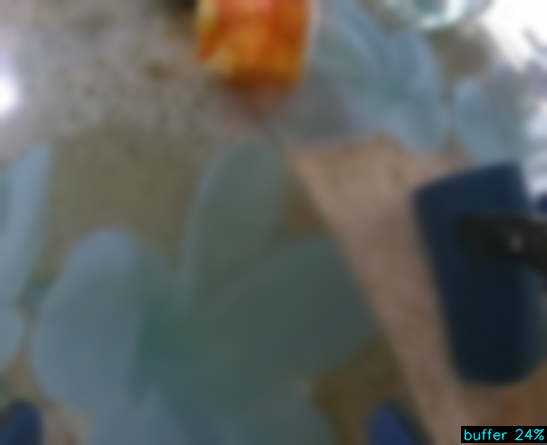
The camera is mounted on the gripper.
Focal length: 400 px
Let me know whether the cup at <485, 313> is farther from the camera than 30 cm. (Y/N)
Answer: N.
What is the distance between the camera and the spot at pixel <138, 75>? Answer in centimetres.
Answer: 21.7
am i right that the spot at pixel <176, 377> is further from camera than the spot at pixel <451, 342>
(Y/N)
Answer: N.
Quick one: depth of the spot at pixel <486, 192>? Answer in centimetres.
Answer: 18.6
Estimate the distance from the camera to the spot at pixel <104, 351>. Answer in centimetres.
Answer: 16.8
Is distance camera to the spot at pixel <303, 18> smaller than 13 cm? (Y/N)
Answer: N.
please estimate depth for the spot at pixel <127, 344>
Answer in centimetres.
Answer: 17.3
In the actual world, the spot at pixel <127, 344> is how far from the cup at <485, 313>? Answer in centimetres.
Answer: 19.1
